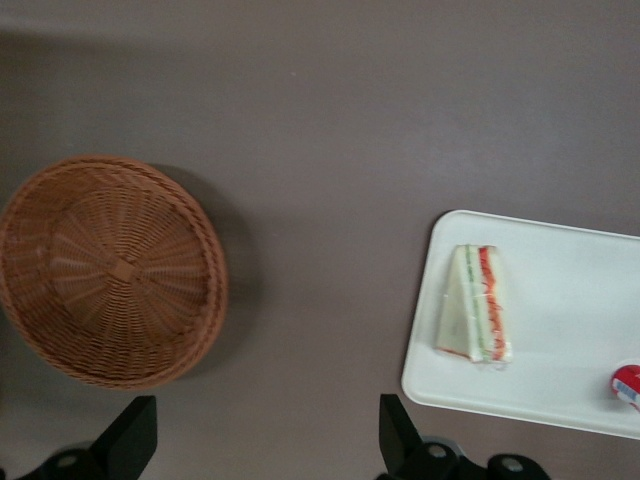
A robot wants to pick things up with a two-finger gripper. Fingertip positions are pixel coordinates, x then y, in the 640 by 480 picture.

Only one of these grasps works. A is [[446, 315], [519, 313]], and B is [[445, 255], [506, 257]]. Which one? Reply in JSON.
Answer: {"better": "A", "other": "slips"}

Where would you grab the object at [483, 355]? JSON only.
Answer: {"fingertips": [[451, 318], [515, 317]]}

